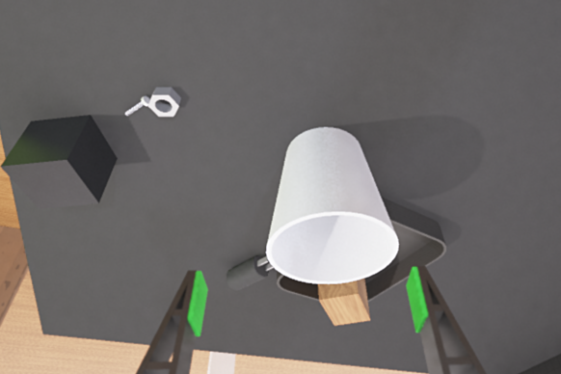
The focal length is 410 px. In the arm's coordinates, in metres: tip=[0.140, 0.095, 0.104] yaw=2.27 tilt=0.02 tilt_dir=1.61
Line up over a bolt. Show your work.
Bolt: pixel (144, 102)
Spot straight below the gripper: (297, 13)
Gap right in the picture ≈ -0.114 m
Gap up in the picture ≈ -0.063 m
Picture right, in the arm's axes = (cos(yaw), sin(yaw)) = (cos(2.27), sin(2.27)) = (-0.644, 0.765)
Picture up, in the arm's axes = (-sin(yaw), cos(yaw)) = (-0.765, -0.644)
Move = gap right × picture right + gap up × picture up = -0.114 × (-0.644, 0.765) + (-0.063) × (-0.765, -0.644) = (0.122, -0.047) m
New position = tip + move = (0.140, 0.095) + (0.122, -0.047) = (0.262, 0.048) m
Distance to move = √(0.122² + (-0.047)²) = 0.131 m
Lined up to begin with (within 0.02 m)? 0.131 ≥ 0.02, so no
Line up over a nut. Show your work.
Nut: pixel (161, 106)
Spot straight below the gripper: (297, 13)
Gap right in the picture ≈ -0.104 m
Gap up in the picture ≈ -0.069 m
Picture right, in the arm's axes = (cos(yaw), sin(yaw)) = (cos(2.27), sin(2.27)) = (-0.644, 0.765)
Picture up, in the arm's axes = (-sin(yaw), cos(yaw)) = (-0.765, -0.644)
Move = gap right × picture right + gap up × picture up = -0.104 × (-0.644, 0.765) + (-0.069) × (-0.765, -0.644) = (0.120, -0.035) m
New position = tip + move = (0.140, 0.095) + (0.120, -0.035) = (0.260, 0.060) m
Distance to move = √(0.120² + (-0.035)²) = 0.125 m
Lined up to begin with (within 0.02 m)? 0.125 ≥ 0.02, so no
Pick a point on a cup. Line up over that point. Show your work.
Cup: pixel (326, 189)
Spot straight below the gripper: (297, 13)
Gap right in the picture ≈ 0.016 m
Gap up in the picture ≈ -0.088 m
Picture right, in the arm's axes = (cos(yaw), sin(yaw)) = (cos(2.27), sin(2.27)) = (-0.644, 0.765)
Picture up, in the arm's axes = (-sin(yaw), cos(yaw)) = (-0.765, -0.644)
Move = gap right × picture right + gap up × picture up = 0.016 × (-0.644, 0.765) + (-0.088) × (-0.765, -0.644) = (0.057, 0.069) m
New position = tip + move = (0.140, 0.095) + (0.057, 0.069) = (0.197, 0.164) m
Distance to move = √(0.057² + 0.069²) = 0.089 m
Lined up to begin with (within 0.02 m)? 0.089 ≥ 0.02, so no
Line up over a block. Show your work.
Block: pixel (61, 162)
Spot straight below the gripper: (297, 13)
Gap right in the picture ≈ -0.168 m
Gap up in the picture ≈ -0.081 m
Picture right, in the arm's axes = (cos(yaw), sin(yaw)) = (cos(2.27), sin(2.27)) = (-0.644, 0.765)
Picture up, in the arm's axes = (-sin(yaw), cos(yaw)) = (-0.765, -0.644)
Move = gap right × picture right + gap up × picture up = -0.168 × (-0.644, 0.765) + (-0.081) × (-0.765, -0.644) = (0.170, -0.076) m
New position = tip + move = (0.140, 0.095) + (0.170, -0.076) = (0.310, 0.019) m
Distance to move = √(0.170² + (-0.076)²) = 0.186 m
Lined up to begin with (within 0.02 m)? 0.186 ≥ 0.02, so no
